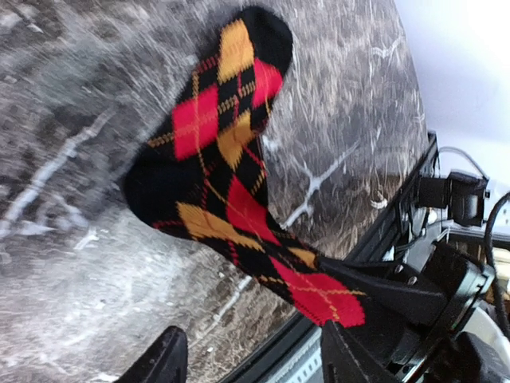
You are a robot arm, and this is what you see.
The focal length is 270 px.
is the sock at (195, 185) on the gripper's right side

nope

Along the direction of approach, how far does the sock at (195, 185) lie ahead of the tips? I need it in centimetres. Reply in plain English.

The approach-axis offset between the TCP and the sock at (195, 185) is 10.7 cm.

